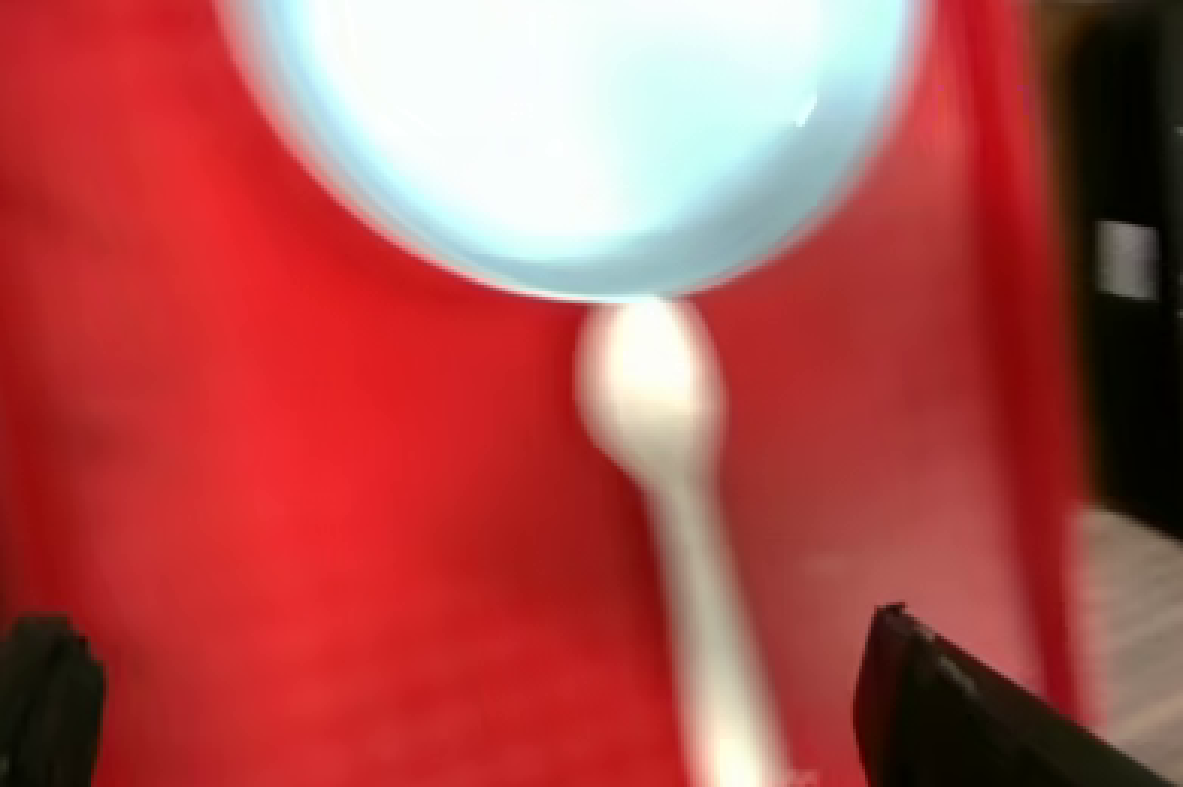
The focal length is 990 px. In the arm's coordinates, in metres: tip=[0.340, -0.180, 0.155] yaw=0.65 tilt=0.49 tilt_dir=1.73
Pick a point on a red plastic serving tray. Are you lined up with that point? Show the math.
Red plastic serving tray: pixel (291, 482)
Where the gripper would land: (322, 428)
Offset right in the picture ≈ -0.007 m
Offset up in the picture ≈ -0.014 m
Picture right, in the arm's axes = (cos(yaw), sin(yaw)) = (cos(0.65), sin(0.65)) = (0.796, 0.605)
Picture up, in the arm's axes = (-sin(yaw), cos(yaw)) = (-0.605, 0.796)
Move = offset right · picture right + offset up · picture up = -0.007 · (0.796, 0.605) + (-0.014) · (-0.605, 0.796) = (0.003, -0.015) m
Goal = tip + move = (0.340, -0.180) + (0.003, -0.015) = (0.343, -0.195) m
Length of the move = √(0.003² + (-0.015)²) = 0.015 m
Lined up (within 0.02 m)? 0.015 < 0.02, so yes
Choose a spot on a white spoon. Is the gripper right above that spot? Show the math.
White spoon: pixel (648, 376)
Where the gripper would land: (322, 428)
Offset right in the picture ≈ 0.088 m
Offset up in the picture ≈ 0.013 m
Picture right, in the arm's axes = (cos(yaw), sin(yaw)) = (cos(0.65), sin(0.65)) = (0.796, 0.605)
Picture up, in the arm's axes = (-sin(yaw), cos(yaw)) = (-0.605, 0.796)
Move = offset right · picture right + offset up · picture up = 0.088 · (0.796, 0.605) + 0.013 · (-0.605, 0.796) = (0.062, 0.064) m
Goal = tip + move = (0.340, -0.180) + (0.062, 0.064) = (0.402, -0.116) m
Length of the move = √(0.062² + 0.064²) = 0.089 m
Lined up (within 0.02 m)? 0.089 ≥ 0.02, so no
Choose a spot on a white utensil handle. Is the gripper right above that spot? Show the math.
White utensil handle: pixel (730, 724)
Where the gripper would land: (322, 428)
Offset right in the picture ≈ 0.116 m
Offset up in the picture ≈ -0.088 m
Picture right, in the arm's axes = (cos(yaw), sin(yaw)) = (cos(0.65), sin(0.65)) = (0.796, 0.605)
Picture up, in the arm's axes = (-sin(yaw), cos(yaw)) = (-0.605, 0.796)
Move = offset right · picture right + offset up · picture up = 0.116 · (0.796, 0.605) + (-0.088) · (-0.605, 0.796) = (0.146, 0.000) m
Goal = tip + move = (0.340, -0.180) + (0.146, 0.000) = (0.486, -0.180) m
Length of the move = √(0.146² + 0.000²) = 0.146 m
Lined up (within 0.02 m)? 0.146 ≥ 0.02, so no
